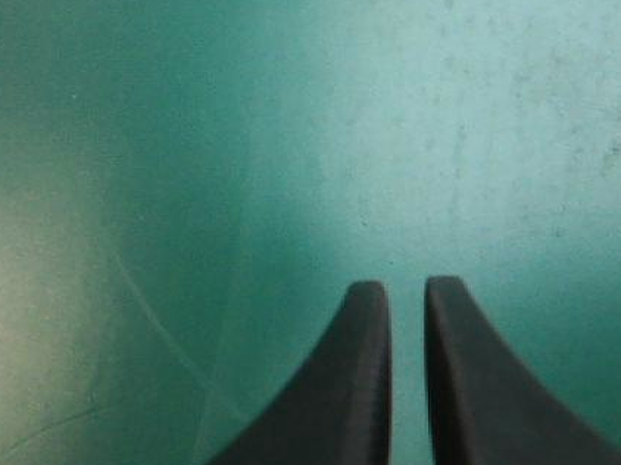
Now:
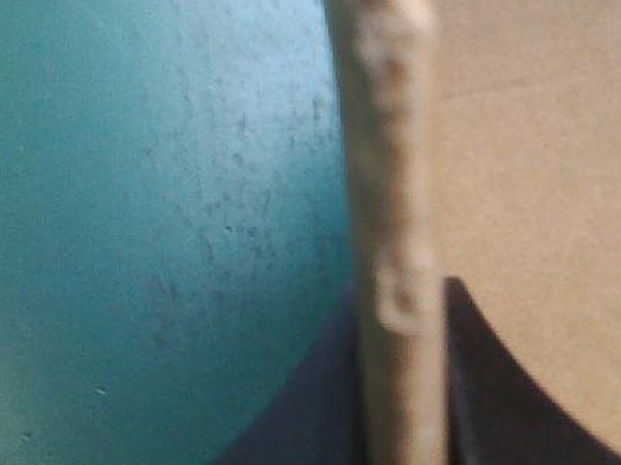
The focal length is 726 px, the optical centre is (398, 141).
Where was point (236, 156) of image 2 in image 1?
out of view
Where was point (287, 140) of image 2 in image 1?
out of view
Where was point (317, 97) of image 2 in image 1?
out of view
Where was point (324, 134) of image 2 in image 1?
out of view
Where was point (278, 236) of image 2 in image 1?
out of view
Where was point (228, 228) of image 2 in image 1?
out of view
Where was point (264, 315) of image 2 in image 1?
out of view
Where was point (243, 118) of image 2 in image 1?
out of view
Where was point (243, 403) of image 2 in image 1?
out of view
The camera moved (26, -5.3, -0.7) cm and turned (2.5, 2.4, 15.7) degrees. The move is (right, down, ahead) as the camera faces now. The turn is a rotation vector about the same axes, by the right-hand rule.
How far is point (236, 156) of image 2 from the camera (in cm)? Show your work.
Match in image 1: out of view, so can't triangulate
Depth by eye ≈ 30.1 cm
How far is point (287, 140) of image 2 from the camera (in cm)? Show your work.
Match in image 1: out of view, so can't triangulate
Depth by eye ≈ 30.6 cm
